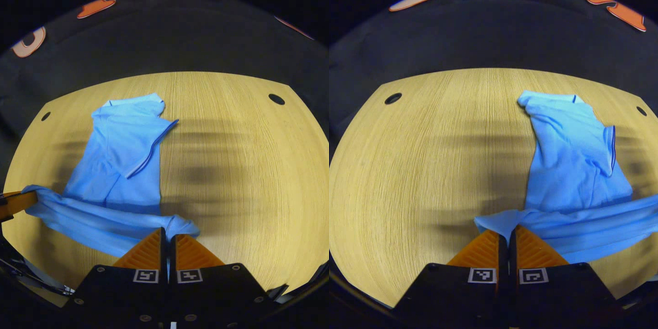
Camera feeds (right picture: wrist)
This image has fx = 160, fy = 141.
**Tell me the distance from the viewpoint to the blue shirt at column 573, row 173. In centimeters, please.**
22.4

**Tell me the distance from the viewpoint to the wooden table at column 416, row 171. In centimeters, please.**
26.0

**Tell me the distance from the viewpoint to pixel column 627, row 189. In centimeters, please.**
19.5

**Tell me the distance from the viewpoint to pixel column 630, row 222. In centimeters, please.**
15.6

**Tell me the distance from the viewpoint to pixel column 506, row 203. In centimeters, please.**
21.5

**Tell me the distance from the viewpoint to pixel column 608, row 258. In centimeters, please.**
14.1

